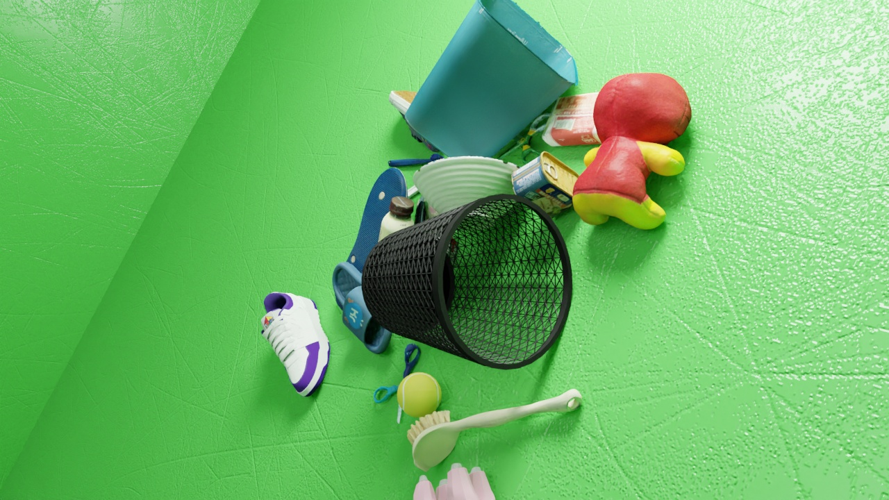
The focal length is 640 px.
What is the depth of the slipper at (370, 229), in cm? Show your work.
Edge pixels: (400, 170), (335, 295)
Actual size across the line of sight ~ 26.5 cm
Size in the image = sqrt((400 - 335)**2 + (295 - 170)**2) = 141 px
Distance = focal length * actual size / size in the image = 640 * 26.5 / 141 = 120.3 cm
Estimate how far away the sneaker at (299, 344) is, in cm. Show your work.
Edge pixels: (268, 294), (321, 383)
Actual size across the line of sight ~ 20.1 cm
Size in the image = sqrt((321 - 268)**2 + (383 - 294)**2) = 104 px
Distance = focal length * actual size / size in the image = 640 * 20.1 / 104 = 123.7 cm
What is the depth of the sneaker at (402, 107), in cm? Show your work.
Edge pixels: (407, 90), (432, 152)
Actual size across the line of sight ~ 13.1 cm
Size in the image = sqrt((432 - 407)**2 + (152 - 90)**2) = 67 px
Distance = focal length * actual size / size in the image = 640 * 13.1 / 67 = 125.1 cm
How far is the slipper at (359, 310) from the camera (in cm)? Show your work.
Edge pixels: (336, 266), (380, 354)
Actual size across the line of sight ~ 17.3 cm
Size in the image = sqrt((380 - 336)**2 + (354 - 266)**2) = 98 px
Distance = focal length * actual size / size in the image = 640 * 17.3 / 98 = 113.0 cm
